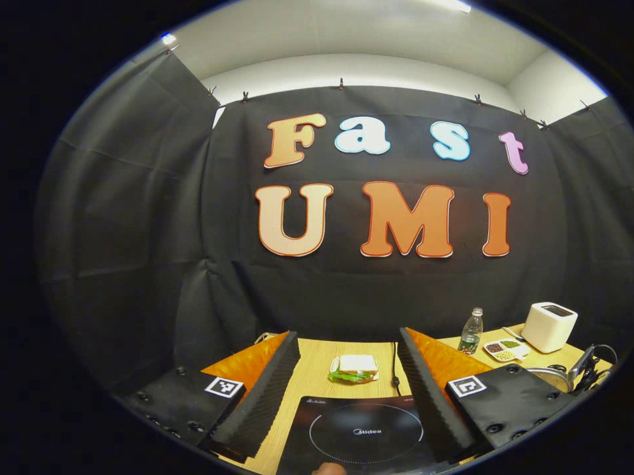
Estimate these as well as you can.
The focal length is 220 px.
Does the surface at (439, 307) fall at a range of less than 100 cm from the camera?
Yes.
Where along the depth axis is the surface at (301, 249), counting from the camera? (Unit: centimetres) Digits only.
79.1
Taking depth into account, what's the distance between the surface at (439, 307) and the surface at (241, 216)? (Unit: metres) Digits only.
0.896
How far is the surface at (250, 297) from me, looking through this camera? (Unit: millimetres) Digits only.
862
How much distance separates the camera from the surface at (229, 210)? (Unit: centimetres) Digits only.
86.2
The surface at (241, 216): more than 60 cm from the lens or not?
Yes.
